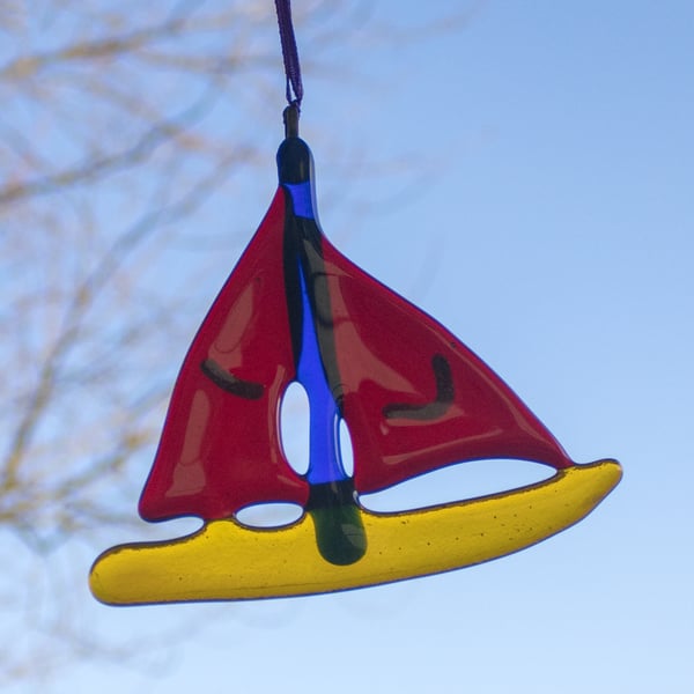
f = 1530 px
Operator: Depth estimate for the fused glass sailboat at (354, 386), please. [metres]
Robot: 0.317 metres
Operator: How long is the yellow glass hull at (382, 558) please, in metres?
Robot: 0.109 metres
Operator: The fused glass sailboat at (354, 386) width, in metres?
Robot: 0.094 metres
